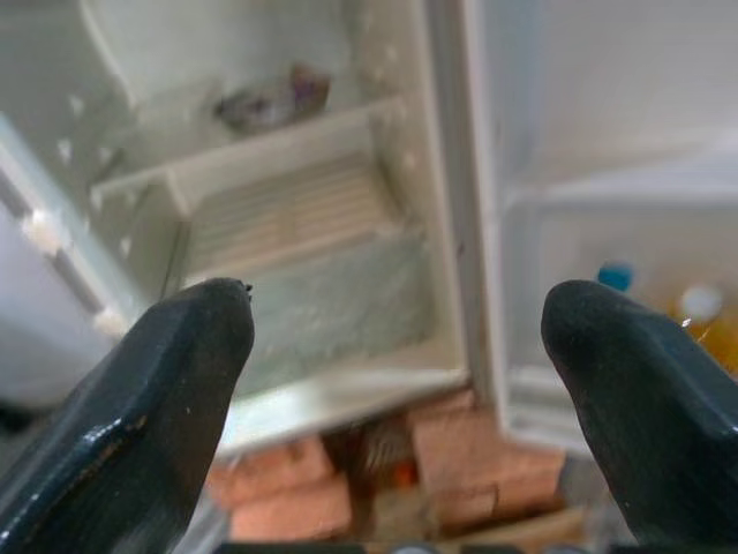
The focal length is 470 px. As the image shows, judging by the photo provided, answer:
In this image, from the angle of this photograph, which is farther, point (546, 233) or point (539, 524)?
point (539, 524)

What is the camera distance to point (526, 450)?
26.79 inches

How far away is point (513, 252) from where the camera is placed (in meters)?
0.450

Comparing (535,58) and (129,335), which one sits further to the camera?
(535,58)

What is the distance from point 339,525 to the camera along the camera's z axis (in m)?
0.778

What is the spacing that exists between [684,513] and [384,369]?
2.354 ft

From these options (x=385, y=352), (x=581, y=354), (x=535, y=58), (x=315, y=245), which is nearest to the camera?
(x=581, y=354)

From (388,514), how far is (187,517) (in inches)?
33.53

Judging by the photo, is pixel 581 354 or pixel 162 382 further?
pixel 581 354

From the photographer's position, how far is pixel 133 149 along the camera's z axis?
58.2 cm

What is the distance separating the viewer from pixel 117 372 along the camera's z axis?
0.205ft

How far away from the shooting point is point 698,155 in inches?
15.03

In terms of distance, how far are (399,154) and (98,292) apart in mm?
414

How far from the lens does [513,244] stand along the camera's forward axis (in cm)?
44.5

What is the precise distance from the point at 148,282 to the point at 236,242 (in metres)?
0.140

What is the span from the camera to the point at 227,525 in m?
0.881

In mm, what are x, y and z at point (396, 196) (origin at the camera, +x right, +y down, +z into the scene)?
(37, -124, 734)

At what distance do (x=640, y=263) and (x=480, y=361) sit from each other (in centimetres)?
28.1

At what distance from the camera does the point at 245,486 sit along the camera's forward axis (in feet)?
2.650

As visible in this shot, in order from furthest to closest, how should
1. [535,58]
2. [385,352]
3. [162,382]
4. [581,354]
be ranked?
[385,352] > [535,58] > [581,354] > [162,382]

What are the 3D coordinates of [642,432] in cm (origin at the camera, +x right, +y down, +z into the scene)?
(4.1, 2.3, 7.1)

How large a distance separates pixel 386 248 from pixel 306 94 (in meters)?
0.233

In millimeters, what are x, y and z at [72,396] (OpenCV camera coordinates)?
(-39, 16, 61)
